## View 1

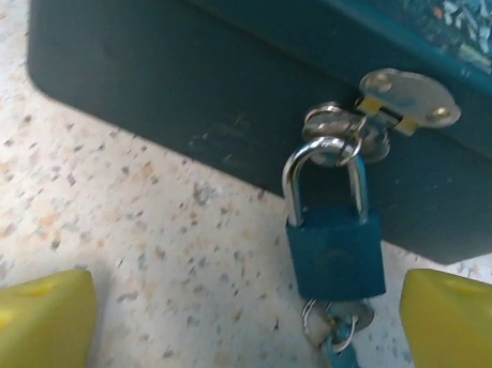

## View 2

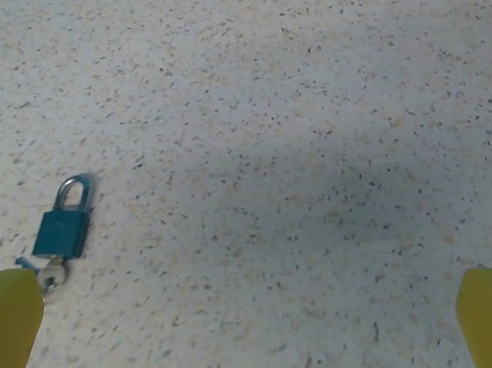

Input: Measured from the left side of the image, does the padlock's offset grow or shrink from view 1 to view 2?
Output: shrink
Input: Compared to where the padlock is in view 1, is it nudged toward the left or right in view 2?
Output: left
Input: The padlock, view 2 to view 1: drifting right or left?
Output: right
